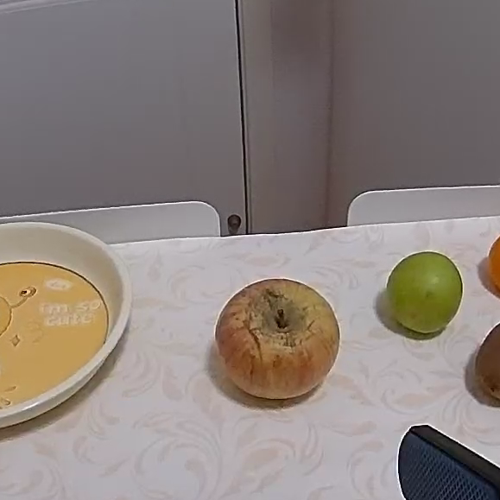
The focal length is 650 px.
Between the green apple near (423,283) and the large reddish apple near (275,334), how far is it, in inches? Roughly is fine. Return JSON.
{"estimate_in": 4}
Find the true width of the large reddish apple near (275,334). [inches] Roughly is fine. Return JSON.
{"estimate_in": 3}
